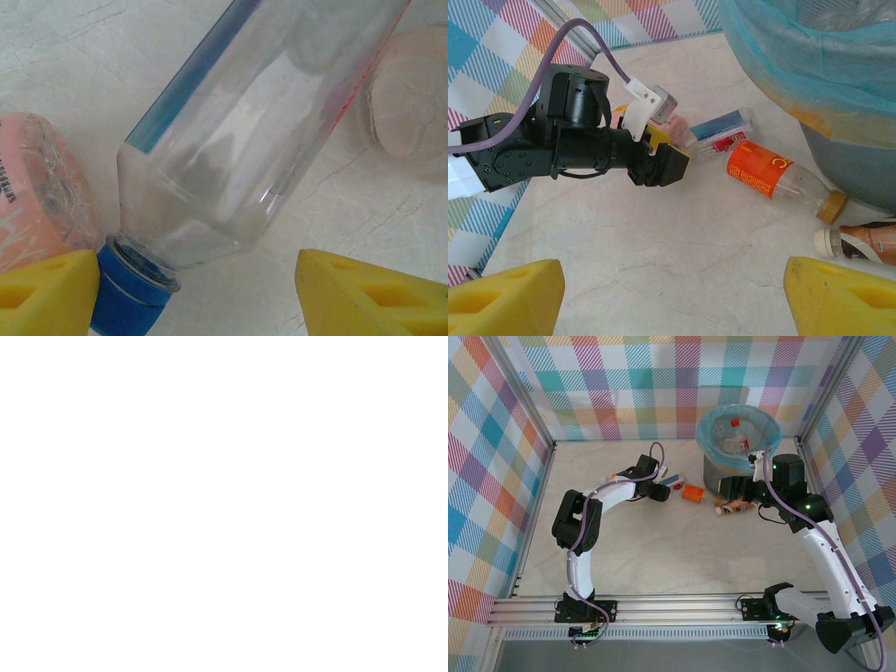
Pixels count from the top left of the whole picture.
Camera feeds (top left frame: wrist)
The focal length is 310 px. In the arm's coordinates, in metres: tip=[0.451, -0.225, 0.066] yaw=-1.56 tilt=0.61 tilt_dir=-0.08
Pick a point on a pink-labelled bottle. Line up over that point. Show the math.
Pink-labelled bottle: at (4, 196)
Going straight down, the gripper lands at: (190, 244)
Offset right in the image ≈ -0.051 m
Offset up in the image ≈ 0.021 m
Image right, in the arm's axes = (cos(yaw), sin(yaw)) = (cos(-1.56), sin(-1.56)) = (0.011, -1.000)
Image up, in the arm's axes = (-sin(yaw), cos(yaw)) = (1.000, 0.011)
Move = offset right * image right + offset up * image up = -0.051 * (0.011, -1.000) + 0.021 * (1.000, 0.011) = (0.020, 0.051) m
Goal = tip + move = (0.451, -0.225) + (0.020, 0.051) = (0.471, -0.174) m
Distance to move = sqrt(0.020^2 + 0.051^2) = 0.055 m
Lined up to begin with (within 0.02 m)? 0.055 >= 0.02, so no
